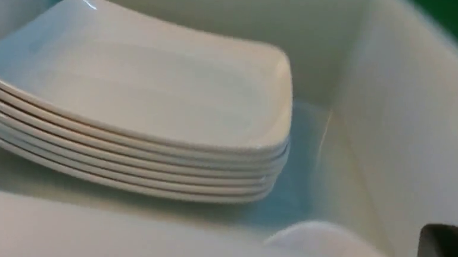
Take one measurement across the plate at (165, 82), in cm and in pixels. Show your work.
True size ≈ 23.4 cm
Opposite edges: (6, 38), (291, 115)
Size in the image = √((291 - 6)² + (115 - 38)²) = 295 px
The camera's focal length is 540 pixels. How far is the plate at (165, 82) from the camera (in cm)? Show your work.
Depth = focal length × true size / size in the image = 540 × 23.4 / 295 = 42.8 cm
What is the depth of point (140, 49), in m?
0.51
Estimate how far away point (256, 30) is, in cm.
61.2
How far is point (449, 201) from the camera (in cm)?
37.6
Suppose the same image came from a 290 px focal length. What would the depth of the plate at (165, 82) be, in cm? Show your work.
Depth = focal length × true size / size in the image = 290 × 23.4 / 295 = 23.0 cm
